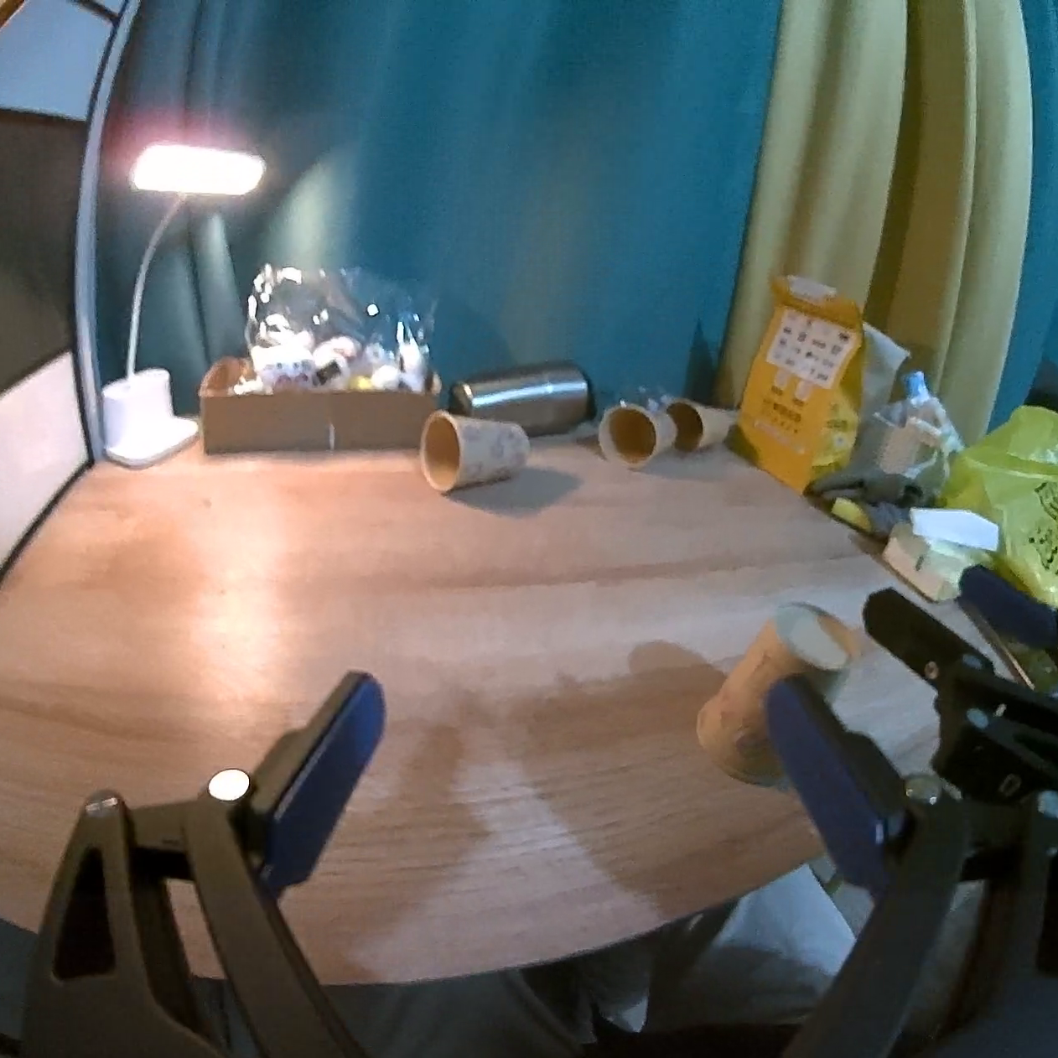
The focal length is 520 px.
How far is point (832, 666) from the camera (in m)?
0.221
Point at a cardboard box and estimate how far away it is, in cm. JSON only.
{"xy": [297, 417], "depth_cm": 44.4}
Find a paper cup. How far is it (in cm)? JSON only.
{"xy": [464, 452], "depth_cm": 42.0}
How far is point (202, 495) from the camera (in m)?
0.367
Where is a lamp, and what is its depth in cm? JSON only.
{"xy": [143, 429], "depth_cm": 38.4}
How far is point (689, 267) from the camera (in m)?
0.624
